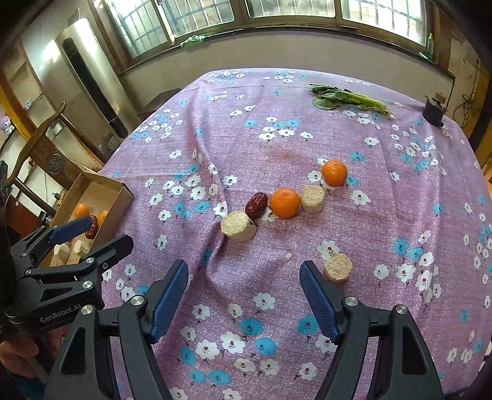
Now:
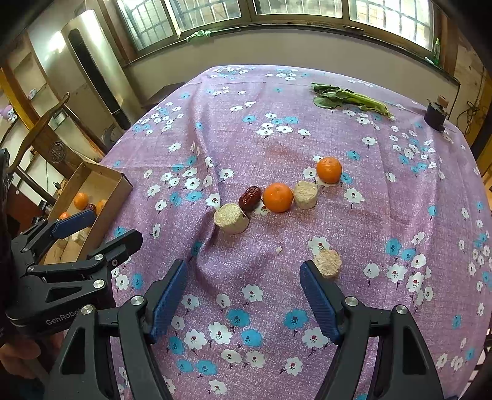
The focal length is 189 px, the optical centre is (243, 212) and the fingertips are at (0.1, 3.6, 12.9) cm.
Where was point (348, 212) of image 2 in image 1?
[356, 215]
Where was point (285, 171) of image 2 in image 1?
[290, 175]
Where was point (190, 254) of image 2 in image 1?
[199, 264]
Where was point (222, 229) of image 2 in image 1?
[230, 237]
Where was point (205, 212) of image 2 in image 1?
[214, 221]
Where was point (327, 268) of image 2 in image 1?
[338, 273]
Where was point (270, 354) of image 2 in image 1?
[284, 361]
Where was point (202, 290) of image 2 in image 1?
[213, 300]
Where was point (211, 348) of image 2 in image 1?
[224, 358]
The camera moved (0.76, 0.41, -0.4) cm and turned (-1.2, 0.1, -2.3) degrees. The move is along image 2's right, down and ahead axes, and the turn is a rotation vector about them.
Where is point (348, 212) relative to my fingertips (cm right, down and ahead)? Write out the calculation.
Same point in image 1: (356, 215)
Lens distortion: too large to triangulate
Depth by eye ≈ 20.3 cm
Right of the camera ≈ 12.7 cm
Down from the camera ≈ 0.0 cm
From the fingertips = (right, down, depth) - fingertips = (12.7, 0.0, 20.3) - (0.1, 3.6, 12.9) = (12.6, -3.6, 7.4) cm
Between the fingers? no
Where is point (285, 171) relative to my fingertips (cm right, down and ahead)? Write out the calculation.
Same point in image 1: (290, 175)
Lens distortion: small
With the camera's turn undone = (290, 175) rotated by (1.2, -0.1, 2.3) degrees = (291, 173)
Shift in x = 291 - 285 = 6 px, too small to triangulate
Depth by eye ≈ 25.0 cm
Right of the camera ≈ 5.8 cm
Down from the camera ≈ -5.6 cm
From the fingertips = (right, down, depth) - fingertips = (5.8, -5.6, 25.0) - (0.1, 3.6, 12.9) = (5.7, -9.2, 12.1) cm
Between the fingers? no
